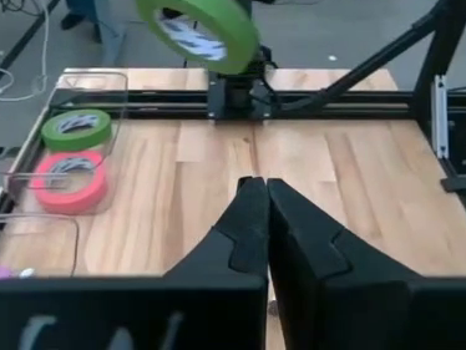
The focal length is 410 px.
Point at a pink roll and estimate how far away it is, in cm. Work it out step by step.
Pixel: (60, 202)
Edges: (30, 182), (105, 182)
Size in the image = 105 − 30 = 75 px
Physical size ≈ 12.4 cm
Depth = focal length × physical size ÷ size in the image = 410 × 12.4 ÷ 75 = 67.8 cm
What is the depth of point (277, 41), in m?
2.79
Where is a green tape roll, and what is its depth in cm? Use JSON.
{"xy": [221, 11], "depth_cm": 32.7}
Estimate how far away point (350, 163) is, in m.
0.72
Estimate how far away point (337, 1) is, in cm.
331.2
